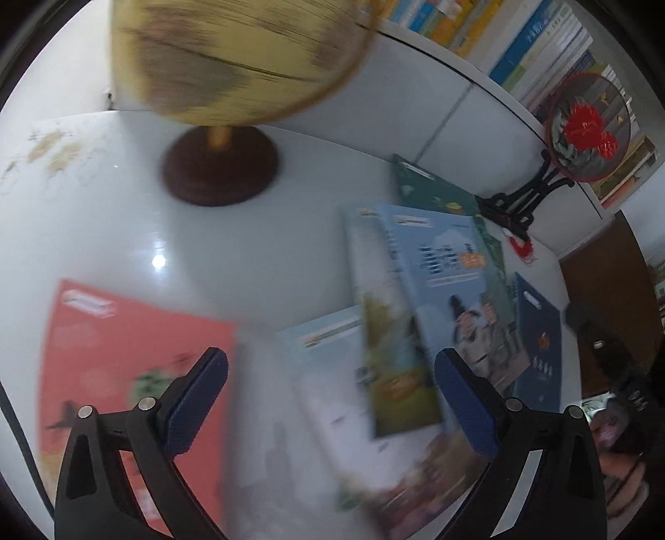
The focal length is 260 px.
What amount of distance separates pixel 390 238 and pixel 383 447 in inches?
7.16

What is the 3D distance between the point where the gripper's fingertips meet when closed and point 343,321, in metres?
0.073

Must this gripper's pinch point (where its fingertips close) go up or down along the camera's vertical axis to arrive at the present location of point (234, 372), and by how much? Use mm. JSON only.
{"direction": "down", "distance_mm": 38}

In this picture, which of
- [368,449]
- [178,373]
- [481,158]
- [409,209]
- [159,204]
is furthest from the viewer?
[481,158]

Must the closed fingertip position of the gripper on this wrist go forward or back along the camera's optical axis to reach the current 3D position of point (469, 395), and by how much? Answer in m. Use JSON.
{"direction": "back", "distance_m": 0.054}

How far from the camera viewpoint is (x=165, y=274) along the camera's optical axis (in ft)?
0.599

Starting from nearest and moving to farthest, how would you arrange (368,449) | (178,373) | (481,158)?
(178,373) → (368,449) → (481,158)

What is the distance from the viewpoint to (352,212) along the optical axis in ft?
0.840

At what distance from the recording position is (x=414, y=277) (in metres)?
0.218

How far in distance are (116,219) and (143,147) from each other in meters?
0.115

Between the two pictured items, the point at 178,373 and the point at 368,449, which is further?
the point at 368,449

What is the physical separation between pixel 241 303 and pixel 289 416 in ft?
0.314

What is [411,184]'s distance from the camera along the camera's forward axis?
0.306 meters

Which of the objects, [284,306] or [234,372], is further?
[284,306]

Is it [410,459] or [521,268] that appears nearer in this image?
[410,459]

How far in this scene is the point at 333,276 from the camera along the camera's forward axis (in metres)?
0.231

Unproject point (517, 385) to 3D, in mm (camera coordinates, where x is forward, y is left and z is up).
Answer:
(232, -232, -137)

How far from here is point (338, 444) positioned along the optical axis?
0.161 meters

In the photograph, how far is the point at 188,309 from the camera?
0.587 feet

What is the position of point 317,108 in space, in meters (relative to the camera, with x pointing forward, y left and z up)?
(0.283, 0.018, 0.219)

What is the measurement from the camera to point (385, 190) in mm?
306

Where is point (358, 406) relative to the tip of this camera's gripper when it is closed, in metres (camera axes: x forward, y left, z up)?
(0.046, -0.021, -0.065)

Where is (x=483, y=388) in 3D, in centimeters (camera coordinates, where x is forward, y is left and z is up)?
(7.5, -5.6, -4.2)

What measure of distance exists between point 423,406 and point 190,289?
0.219 metres

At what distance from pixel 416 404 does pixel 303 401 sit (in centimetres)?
9.5

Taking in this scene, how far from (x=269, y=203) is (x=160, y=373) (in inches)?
7.25

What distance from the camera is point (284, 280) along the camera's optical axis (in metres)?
0.215
